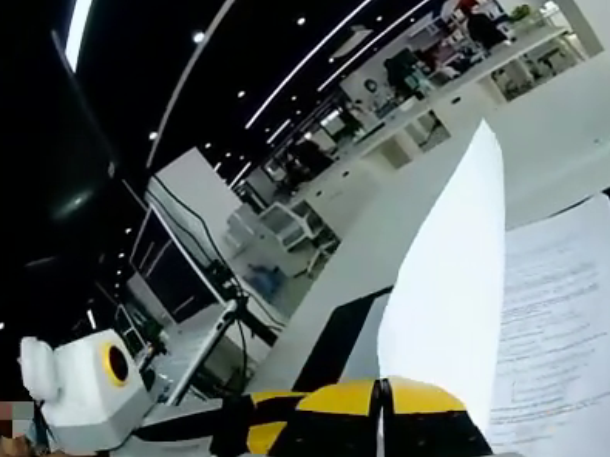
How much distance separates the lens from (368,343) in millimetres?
409

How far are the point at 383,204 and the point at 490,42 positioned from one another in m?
4.02

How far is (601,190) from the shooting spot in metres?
0.26

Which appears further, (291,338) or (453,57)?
(453,57)

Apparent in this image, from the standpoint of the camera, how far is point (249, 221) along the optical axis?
3.98 m

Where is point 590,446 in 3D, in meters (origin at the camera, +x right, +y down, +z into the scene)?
(0.153, 0.128, 0.098)

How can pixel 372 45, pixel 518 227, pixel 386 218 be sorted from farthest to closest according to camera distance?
pixel 372 45
pixel 386 218
pixel 518 227

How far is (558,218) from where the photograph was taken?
282 millimetres

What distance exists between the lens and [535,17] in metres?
2.96

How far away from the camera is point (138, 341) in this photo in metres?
1.36

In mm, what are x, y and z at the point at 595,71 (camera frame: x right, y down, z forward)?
(684, -411, 493)

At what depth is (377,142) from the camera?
104.31 inches

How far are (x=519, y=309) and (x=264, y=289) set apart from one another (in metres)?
3.85

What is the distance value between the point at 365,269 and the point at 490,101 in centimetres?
201.3

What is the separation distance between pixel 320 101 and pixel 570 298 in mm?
6103

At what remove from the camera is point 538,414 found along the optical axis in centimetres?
14.8

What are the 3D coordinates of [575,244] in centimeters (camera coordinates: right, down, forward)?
(25.7, 1.4, 23.5)

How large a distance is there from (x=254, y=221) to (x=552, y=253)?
3.83 m

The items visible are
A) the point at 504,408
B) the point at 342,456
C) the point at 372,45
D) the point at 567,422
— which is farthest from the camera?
the point at 372,45

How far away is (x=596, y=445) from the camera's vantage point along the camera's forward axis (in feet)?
0.31

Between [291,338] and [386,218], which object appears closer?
[291,338]

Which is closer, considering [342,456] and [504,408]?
[342,456]

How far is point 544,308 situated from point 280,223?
333.4 cm
